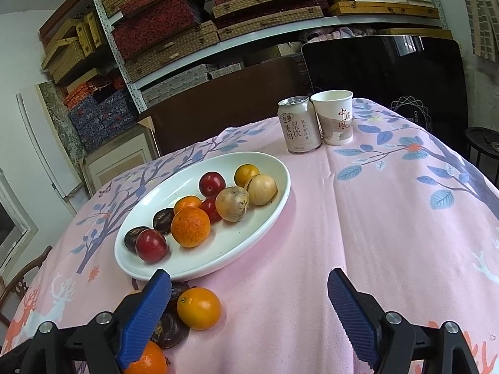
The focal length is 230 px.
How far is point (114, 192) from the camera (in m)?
0.551
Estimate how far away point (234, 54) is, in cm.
106.7
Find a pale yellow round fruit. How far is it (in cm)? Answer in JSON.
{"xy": [262, 187], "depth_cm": 27.5}
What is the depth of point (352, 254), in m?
0.193
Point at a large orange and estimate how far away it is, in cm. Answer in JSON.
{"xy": [189, 227], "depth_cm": 24.3}
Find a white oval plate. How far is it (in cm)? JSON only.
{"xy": [229, 239], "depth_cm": 26.0}
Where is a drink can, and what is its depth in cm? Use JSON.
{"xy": [297, 115], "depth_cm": 34.3}
